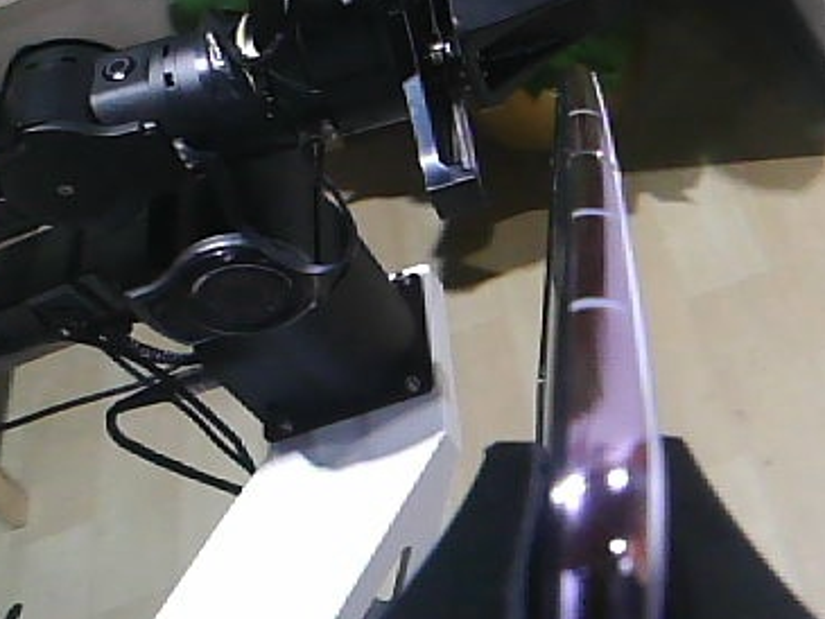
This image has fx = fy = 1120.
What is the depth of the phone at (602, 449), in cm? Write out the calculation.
Actual size ≈ 1.3 cm
Edges: (535, 445), (663, 453)
Size in the image = √((663 − 535)² + (453 − 445)²) = 128 px
Depth = focal length × actual size ÷ size in the image = 1120 × 1.3 ÷ 128 = 11.4 cm
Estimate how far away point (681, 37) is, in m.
1.83
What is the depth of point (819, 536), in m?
1.27
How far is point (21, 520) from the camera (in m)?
1.52
